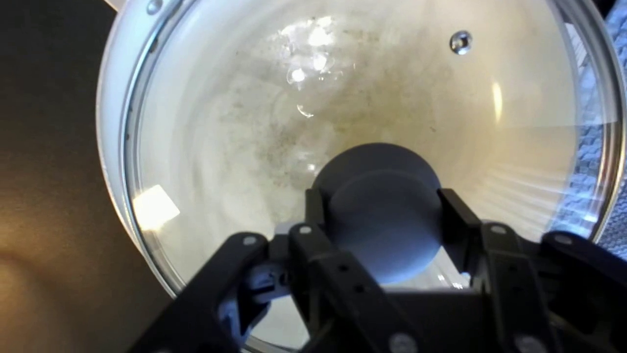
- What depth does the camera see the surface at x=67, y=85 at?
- It's about 0.263 meters away.
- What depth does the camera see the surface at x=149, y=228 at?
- It's about 0.212 meters away.
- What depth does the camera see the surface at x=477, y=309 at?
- It's about 0.090 meters away.
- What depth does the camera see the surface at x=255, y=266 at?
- It's about 0.108 meters away.
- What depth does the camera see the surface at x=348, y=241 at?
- It's about 0.154 meters away.
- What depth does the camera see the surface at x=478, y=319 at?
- It's about 0.087 meters away.
